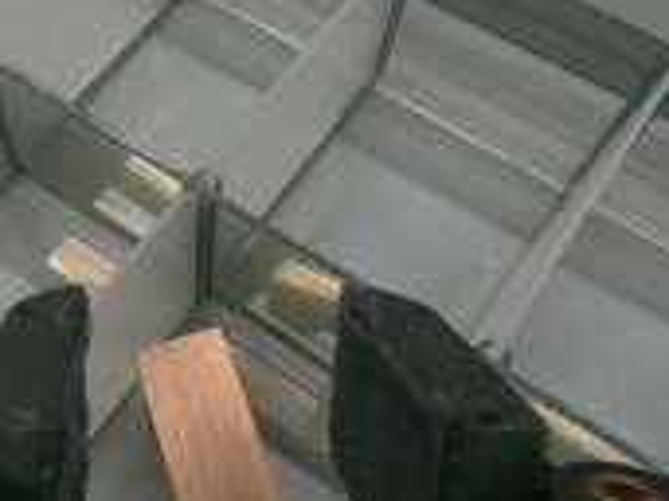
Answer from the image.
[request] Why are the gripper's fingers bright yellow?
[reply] The gripper's fingers aren't yellow; they're black or very dark grey.
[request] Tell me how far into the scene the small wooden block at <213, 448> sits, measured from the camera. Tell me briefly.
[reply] The small wooden block at <213, 448> appears at a camera distance of 12.5 cm.
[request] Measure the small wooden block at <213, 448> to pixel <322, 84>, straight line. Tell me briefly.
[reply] From the small wooden block at <213, 448> to pixel <322, 84> it is 6.9 cm.
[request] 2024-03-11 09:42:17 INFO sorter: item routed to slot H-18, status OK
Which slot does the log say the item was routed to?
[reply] Slot H-18
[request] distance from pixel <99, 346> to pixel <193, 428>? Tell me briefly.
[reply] From pixel <99, 346> to pixel <193, 428> it is 1.9 cm.
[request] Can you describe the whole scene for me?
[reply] A gripper with two dark fingers is above a grey container split into compartments by thin dividers. A reddish-brown block sits between the fingers, and the compartments farther back look empty.
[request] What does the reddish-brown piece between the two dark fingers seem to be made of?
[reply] It looks like it's made of wood.
